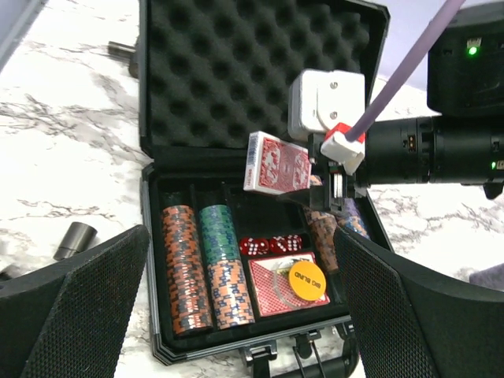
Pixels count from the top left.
Looking at this frame, should the TCP go left to align with the grey cylinder @ (x=79, y=235)? Answer in JSON.

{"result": true}

my fingertips and the yellow button @ (x=307, y=279), less than 10 centimetres apart? Answer in JSON.

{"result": false}

Tell me whether the jaws would still fall short of the grey cylinder @ (x=79, y=235) once pushed 4 centimetres along their axis. Answer in JSON.

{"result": true}

